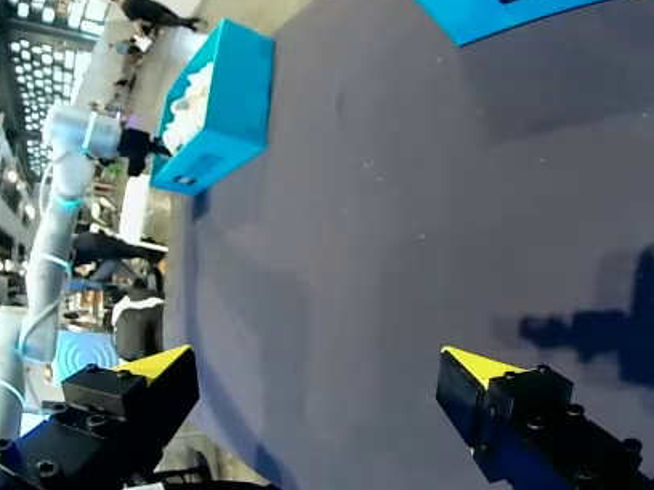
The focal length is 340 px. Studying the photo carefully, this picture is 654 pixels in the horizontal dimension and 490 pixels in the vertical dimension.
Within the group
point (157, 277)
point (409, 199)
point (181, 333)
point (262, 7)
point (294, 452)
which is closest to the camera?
point (409, 199)

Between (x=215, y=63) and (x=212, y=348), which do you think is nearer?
(x=215, y=63)

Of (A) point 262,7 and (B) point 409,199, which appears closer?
(B) point 409,199

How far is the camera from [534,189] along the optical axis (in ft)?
0.91

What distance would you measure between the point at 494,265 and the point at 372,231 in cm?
16.5

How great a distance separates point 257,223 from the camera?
0.62 meters

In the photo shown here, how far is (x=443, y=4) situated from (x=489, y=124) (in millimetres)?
141

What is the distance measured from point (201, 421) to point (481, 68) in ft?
3.09

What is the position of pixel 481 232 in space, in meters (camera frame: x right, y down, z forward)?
(0.157, -0.011, 0.317)

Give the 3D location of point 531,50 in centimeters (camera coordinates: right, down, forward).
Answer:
(22.8, -21.1, 27.5)

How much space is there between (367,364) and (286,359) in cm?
17.0

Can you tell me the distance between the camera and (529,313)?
0.27 metres

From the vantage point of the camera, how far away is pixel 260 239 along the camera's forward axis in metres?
0.61

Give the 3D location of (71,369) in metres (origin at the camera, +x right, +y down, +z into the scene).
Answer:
(-2.433, 1.229, 2.385)

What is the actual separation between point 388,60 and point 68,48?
8478mm

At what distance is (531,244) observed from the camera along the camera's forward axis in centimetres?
27.7

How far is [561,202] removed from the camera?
256mm

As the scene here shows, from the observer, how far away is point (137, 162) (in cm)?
70.9

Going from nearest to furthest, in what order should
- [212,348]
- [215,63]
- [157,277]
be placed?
[215,63], [212,348], [157,277]

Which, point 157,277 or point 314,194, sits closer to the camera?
point 314,194

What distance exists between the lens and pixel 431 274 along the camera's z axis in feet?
1.16

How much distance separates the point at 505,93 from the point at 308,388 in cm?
47.0

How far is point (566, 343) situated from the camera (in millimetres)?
238
